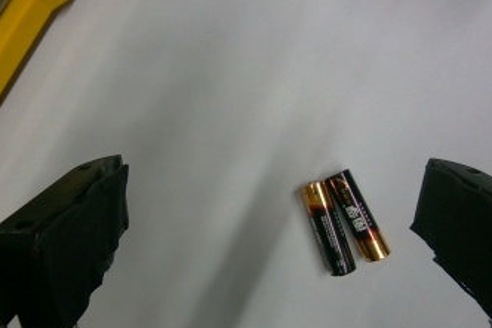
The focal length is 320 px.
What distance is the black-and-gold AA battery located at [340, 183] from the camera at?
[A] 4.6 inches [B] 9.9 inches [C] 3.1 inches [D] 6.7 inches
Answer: D
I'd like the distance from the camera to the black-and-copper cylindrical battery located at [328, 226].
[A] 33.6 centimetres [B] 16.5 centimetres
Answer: B
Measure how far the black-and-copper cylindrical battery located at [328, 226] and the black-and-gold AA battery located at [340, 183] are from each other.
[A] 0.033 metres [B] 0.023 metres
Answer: B
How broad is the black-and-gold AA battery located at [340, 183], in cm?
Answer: 1.3 centimetres.
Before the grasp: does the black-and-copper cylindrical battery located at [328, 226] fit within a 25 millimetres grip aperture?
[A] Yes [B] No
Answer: A
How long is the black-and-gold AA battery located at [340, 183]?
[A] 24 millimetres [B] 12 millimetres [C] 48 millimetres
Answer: C
